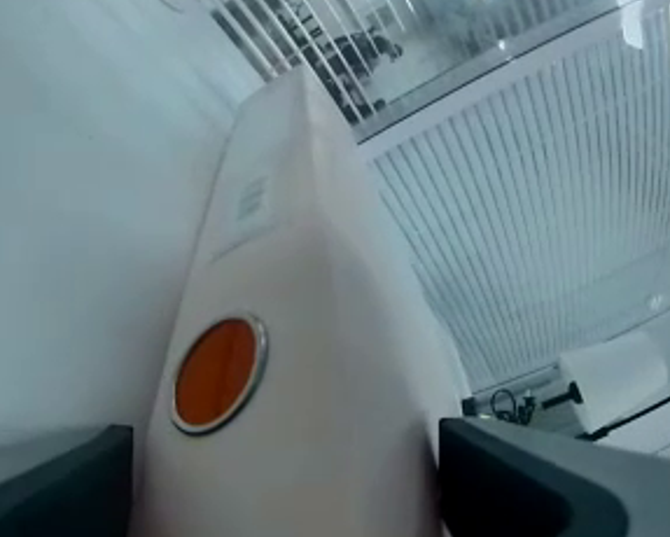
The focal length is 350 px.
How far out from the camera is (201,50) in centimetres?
28.9

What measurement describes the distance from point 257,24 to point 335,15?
0.328ft

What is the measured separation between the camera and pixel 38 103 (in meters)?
0.103

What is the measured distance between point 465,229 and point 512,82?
0.293 metres

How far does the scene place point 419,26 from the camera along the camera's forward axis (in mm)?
414

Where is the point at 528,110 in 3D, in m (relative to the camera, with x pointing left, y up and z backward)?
(-0.314, 0.248, -0.508)

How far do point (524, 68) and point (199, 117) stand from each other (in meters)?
0.455

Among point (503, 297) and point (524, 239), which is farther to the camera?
point (503, 297)

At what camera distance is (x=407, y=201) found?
61.6 cm

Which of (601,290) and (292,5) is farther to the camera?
(601,290)

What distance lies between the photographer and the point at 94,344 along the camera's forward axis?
3.65 inches

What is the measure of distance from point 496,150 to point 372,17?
29.8cm

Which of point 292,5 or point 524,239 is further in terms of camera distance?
point 524,239

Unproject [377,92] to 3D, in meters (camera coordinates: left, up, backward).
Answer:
(-0.064, 0.253, -0.477)

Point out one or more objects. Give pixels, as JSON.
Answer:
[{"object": "envelope", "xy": [306, 435]}, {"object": "orange round clasp", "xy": [215, 370]}]

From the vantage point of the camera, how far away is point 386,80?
1.527ft

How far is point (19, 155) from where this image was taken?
0.292 ft

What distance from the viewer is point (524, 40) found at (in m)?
0.424
